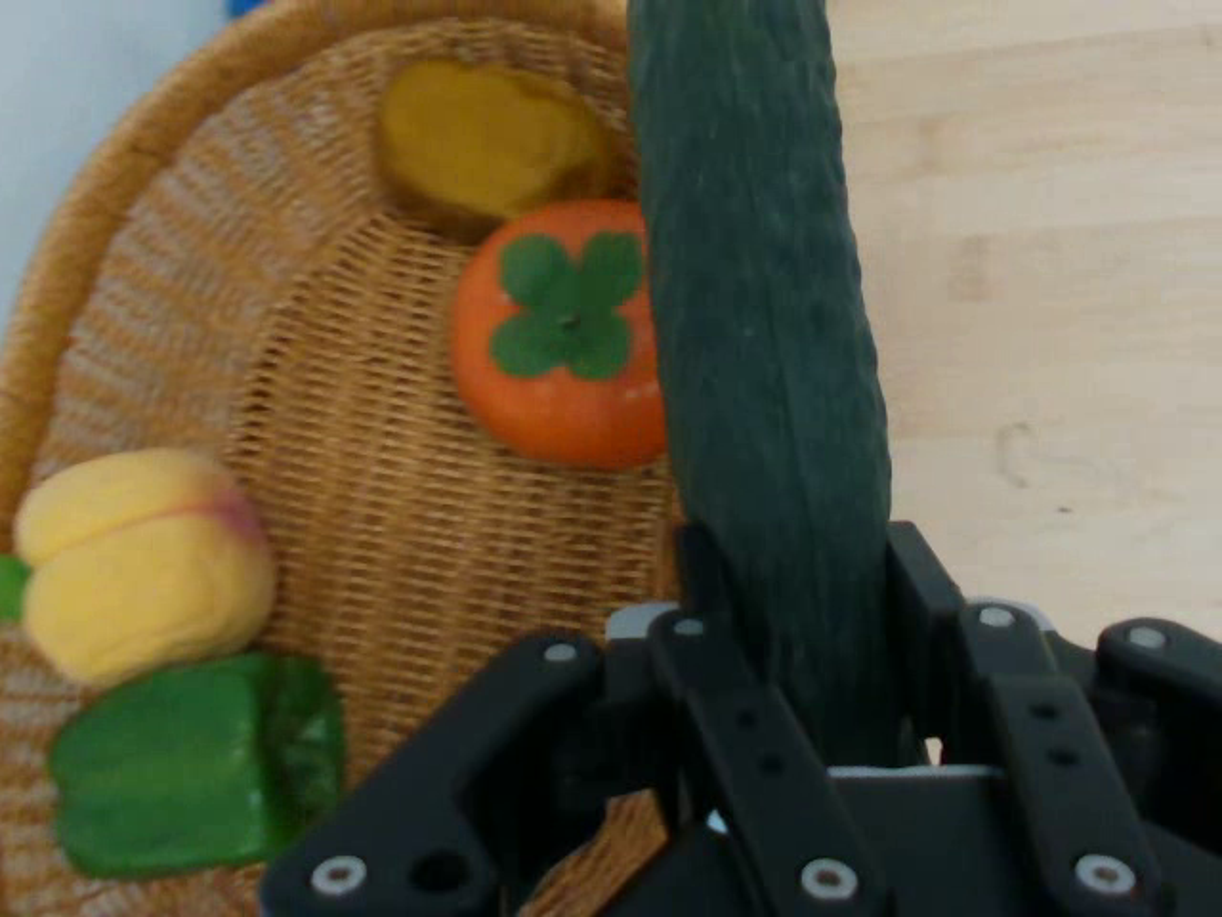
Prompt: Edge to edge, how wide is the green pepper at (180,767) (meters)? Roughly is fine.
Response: around 0.06 meters

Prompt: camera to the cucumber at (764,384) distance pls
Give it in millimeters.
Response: around 178 millimeters

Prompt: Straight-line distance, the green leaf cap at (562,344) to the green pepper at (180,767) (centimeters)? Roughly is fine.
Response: around 17 centimeters

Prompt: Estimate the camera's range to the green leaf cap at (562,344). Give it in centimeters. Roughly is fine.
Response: around 34 centimeters

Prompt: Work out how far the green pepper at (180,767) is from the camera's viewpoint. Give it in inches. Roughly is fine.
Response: around 13 inches

